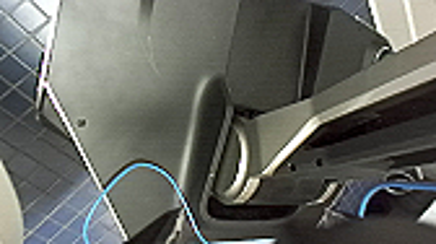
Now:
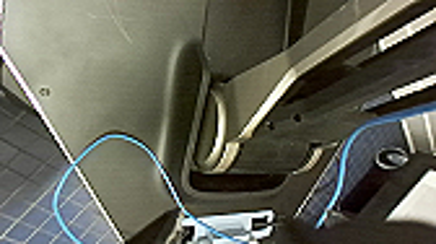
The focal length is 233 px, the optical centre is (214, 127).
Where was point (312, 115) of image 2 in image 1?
[334, 162]
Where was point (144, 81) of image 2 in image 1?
[170, 113]
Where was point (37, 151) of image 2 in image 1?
[55, 166]
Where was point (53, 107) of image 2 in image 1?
[87, 137]
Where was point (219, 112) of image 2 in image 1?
[241, 147]
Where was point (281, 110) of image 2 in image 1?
[303, 154]
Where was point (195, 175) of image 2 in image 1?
[213, 201]
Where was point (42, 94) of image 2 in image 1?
[79, 125]
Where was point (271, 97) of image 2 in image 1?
[294, 140]
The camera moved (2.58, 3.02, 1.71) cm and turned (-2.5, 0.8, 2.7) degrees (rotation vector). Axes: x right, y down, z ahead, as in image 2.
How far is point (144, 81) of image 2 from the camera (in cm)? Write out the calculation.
Match in image 1: (170, 113)
Lens distortion: small
Without the rotation = (170, 113) rotated by (2.5, -0.8, -2.7) degrees = (166, 105)
Disparity in y = 105 - 81 = 24 px
Pixels from centre = 105 - 127 = -22 px
Depth = (focal length * move down - pixels from centre * move ahead) / disparity = (233 * 3.02 - (-22) * 1.71) / 24 = (703.66 - (-37.62)) / 24 = 741.28 / 24 = 30.9 cm
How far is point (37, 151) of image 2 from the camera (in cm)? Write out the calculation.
Match in image 1: (55, 166)
Lens distortion: small
Without the rotation = (55, 166) rotated by (2.5, -0.8, -2.7) degrees = (53, 163)
Disparity in x = 53 - 37 = 16 px
Pixels from centre = 53 - 214 = -161 px
Depth = (focal length * move right - pixels from centre * move ahead) / disparity = (233 * 2.58 - (-161) * 1.71) / 16 = (601.14 - (-275.31)) / 16 = 876.45 / 16 = 54.8 cm
